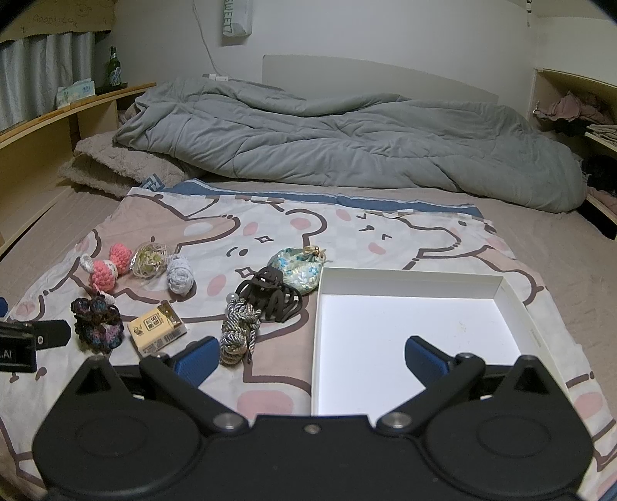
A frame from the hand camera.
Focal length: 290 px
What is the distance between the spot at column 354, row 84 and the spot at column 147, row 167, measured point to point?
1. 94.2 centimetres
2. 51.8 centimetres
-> 1. 94.2 centimetres
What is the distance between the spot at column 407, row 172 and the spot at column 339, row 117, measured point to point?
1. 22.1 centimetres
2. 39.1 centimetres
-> 2. 39.1 centimetres
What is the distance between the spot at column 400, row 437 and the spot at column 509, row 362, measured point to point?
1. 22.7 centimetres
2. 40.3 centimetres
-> 2. 40.3 centimetres
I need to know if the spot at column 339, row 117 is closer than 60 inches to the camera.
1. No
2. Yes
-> 2. Yes
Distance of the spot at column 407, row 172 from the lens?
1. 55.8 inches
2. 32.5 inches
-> 2. 32.5 inches
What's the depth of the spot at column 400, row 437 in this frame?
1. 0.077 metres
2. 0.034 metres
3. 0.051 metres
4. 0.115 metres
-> 3. 0.051 metres
